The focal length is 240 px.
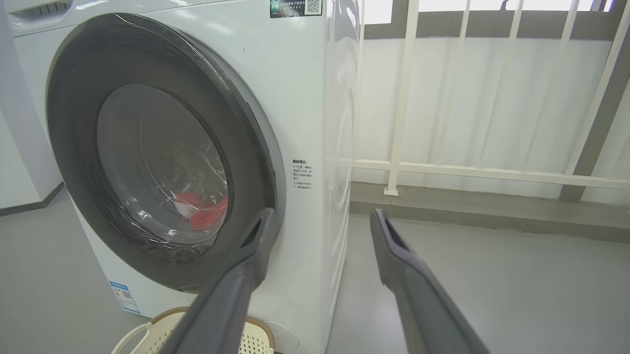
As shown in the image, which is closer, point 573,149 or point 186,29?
point 186,29

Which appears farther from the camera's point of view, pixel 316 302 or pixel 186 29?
pixel 316 302

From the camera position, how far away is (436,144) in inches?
44.71

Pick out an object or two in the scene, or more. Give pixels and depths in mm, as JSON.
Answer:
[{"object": "white railing", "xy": [443, 167], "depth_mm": 1094}]

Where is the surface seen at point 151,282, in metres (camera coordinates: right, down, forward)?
(-0.383, 0.254, 0.559)

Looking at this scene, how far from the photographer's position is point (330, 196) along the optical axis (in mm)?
407

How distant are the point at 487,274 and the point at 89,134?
3.714 feet

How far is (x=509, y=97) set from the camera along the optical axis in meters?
1.001

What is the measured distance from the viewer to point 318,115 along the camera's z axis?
0.322 m

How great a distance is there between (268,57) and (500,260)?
101.8 centimetres

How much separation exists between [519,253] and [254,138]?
107.2cm

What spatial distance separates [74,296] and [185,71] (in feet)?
3.024

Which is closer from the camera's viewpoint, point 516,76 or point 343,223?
point 343,223

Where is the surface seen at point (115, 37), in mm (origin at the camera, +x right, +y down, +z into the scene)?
(-269, -189, 315)

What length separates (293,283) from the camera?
44.2 cm

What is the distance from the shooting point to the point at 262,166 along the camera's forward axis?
1.041 feet

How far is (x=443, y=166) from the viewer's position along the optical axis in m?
1.103

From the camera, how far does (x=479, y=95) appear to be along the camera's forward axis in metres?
1.022
